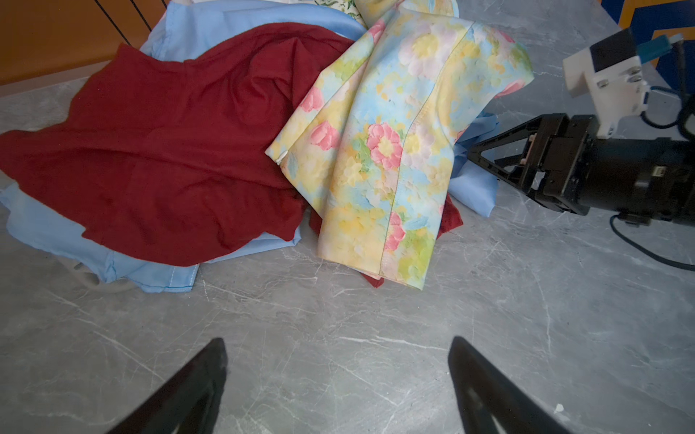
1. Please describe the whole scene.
Several pieces of fabric lie in a loose pile, including plain red, light blue and a yellow and blue flowered print. Another black robotic gripper with cables reaches in from the right, and two blurry dark fingers show at the bottom edge.
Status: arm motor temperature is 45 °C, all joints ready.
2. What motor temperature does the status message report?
45 °C
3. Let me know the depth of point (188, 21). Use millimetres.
265 mm.
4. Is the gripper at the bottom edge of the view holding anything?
No, its two dark fingers are apart with nothing between them.
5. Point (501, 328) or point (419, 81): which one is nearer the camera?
Point (419, 81).
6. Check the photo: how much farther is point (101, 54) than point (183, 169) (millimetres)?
113 mm.
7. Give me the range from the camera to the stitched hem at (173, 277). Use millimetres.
254 mm.
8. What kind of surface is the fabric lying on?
A grey, marble-patterned surface
